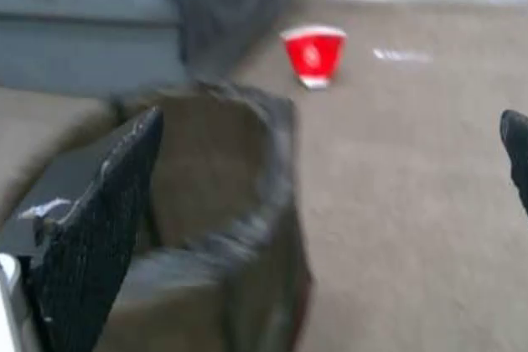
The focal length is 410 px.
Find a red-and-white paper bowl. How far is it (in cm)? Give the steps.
Position in the image: (315, 45)
Edge pixels: (289, 57), (340, 57)
Size in pixels = 340 − 289 = 51 px
Real size ≈ 12.6 cm
Distance from the camera = focal length × real size / size in pixels = 410 × 12.6 / 51 = 101.3 cm
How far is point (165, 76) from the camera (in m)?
0.964
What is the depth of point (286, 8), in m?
1.498
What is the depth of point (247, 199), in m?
0.449
